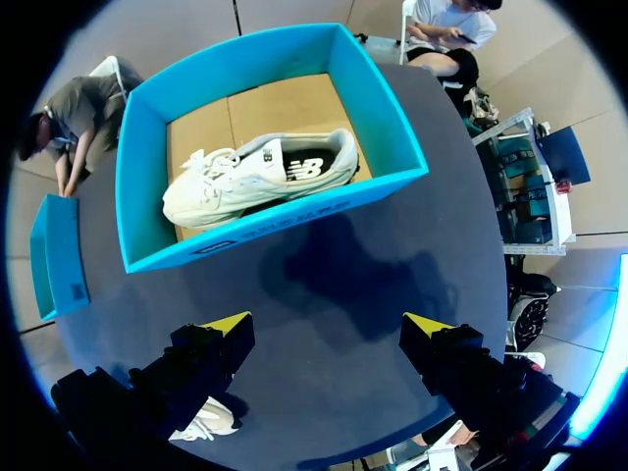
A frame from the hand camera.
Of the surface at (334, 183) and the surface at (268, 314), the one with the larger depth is the surface at (268, 314).
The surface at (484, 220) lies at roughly 37.7 centimeters from the camera.
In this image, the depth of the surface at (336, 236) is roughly 32.9 centimeters.
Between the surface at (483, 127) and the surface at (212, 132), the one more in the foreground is the surface at (212, 132).
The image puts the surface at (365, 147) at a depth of 31.5 centimeters.
